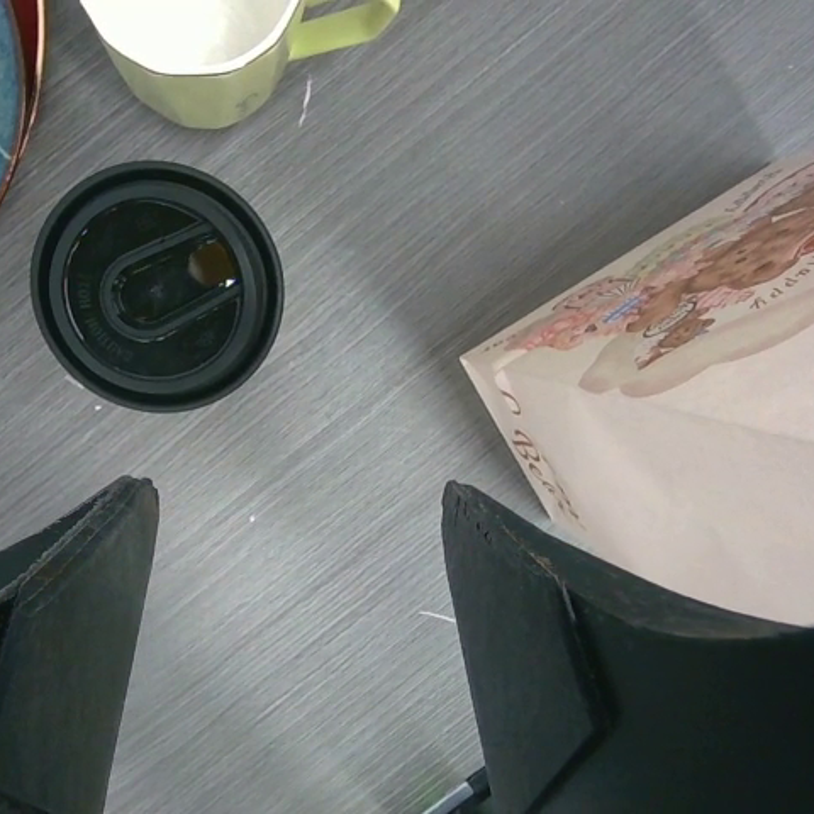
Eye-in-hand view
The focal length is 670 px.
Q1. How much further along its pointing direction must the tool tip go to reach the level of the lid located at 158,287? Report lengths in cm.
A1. About 9.7 centimetres.

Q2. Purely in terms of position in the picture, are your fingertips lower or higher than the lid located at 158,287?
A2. Lower.

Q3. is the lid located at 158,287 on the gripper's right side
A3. No.

